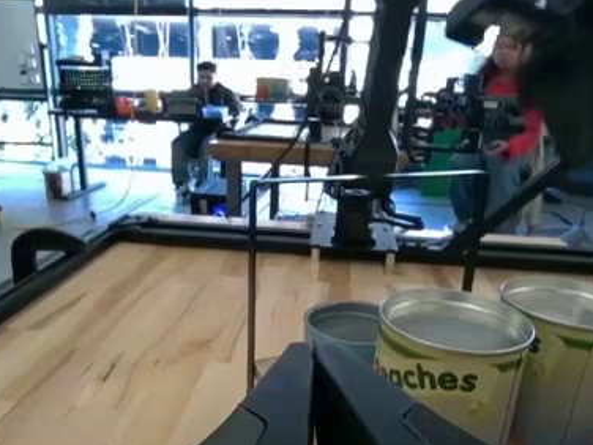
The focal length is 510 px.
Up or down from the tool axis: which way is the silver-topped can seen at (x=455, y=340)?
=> down
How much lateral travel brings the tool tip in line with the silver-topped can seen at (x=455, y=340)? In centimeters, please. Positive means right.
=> +7.8
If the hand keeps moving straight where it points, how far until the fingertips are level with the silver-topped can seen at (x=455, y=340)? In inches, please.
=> 4.5
